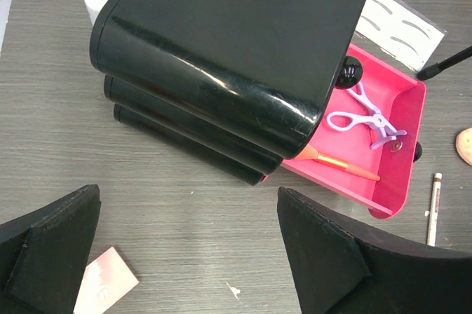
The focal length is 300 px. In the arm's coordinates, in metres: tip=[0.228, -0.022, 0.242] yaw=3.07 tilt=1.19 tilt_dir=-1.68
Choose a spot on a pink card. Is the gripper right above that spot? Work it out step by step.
Pink card: at (109, 280)
Spot straight below the gripper: (175, 230)
Error right in the picture: about -0.075 m
Error up in the picture: about -0.056 m
Picture right, in the arm's axes = (cos(yaw), sin(yaw)) = (cos(3.07), sin(3.07)) = (-0.997, 0.072)
Picture up, in the arm's axes = (-sin(yaw), cos(yaw)) = (-0.072, -0.997)
Move = error right * picture right + error up * picture up = -0.075 * (-0.997, 0.072) + (-0.056) * (-0.072, -0.997) = (0.079, 0.050) m
Target = tip + move = (0.228, -0.022) + (0.079, 0.050) = (0.307, 0.028) m
Distance to move = sqrt(0.079^2 + 0.050^2) = 0.093 m
Lined up (within 0.02 m)? 0.093 >= 0.02, so no
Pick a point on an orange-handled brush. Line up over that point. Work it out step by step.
Orange-handled brush: at (318, 155)
Spot straight below the gripper: (175, 230)
Error right in the picture: about 0.153 m
Error up in the picture: about 0.075 m
Picture right, in the arm's axes = (cos(yaw), sin(yaw)) = (cos(3.07), sin(3.07)) = (-0.997, 0.072)
Picture up, in the arm's axes = (-sin(yaw), cos(yaw)) = (-0.072, -0.997)
Move = error right * picture right + error up * picture up = 0.153 * (-0.997, 0.072) + 0.075 * (-0.072, -0.997) = (-0.158, -0.064) m
Target = tip + move = (0.228, -0.022) + (-0.158, -0.064) = (0.070, -0.086) m
Distance to move = sqrt((-0.158)^2 + (-0.064)^2) = 0.170 m
Lined up before moving (within 0.02 m)? 0.170 >= 0.02, so no
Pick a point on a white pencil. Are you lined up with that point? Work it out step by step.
White pencil: at (433, 215)
Spot straight below the gripper: (175, 230)
Error right in the picture: about 0.342 m
Error up in the picture: about 0.020 m
Picture right, in the arm's axes = (cos(yaw), sin(yaw)) = (cos(3.07), sin(3.07)) = (-0.997, 0.072)
Picture up, in the arm's axes = (-sin(yaw), cos(yaw)) = (-0.072, -0.997)
Move = error right * picture right + error up * picture up = 0.342 * (-0.997, 0.072) + 0.020 * (-0.072, -0.997) = (-0.342, 0.005) m
Target = tip + move = (0.228, -0.022) + (-0.342, 0.005) = (-0.114, -0.017) m
Distance to move = sqrt((-0.342)^2 + 0.005^2) = 0.342 m
Lined up (within 0.02 m)? 0.342 >= 0.02, so no
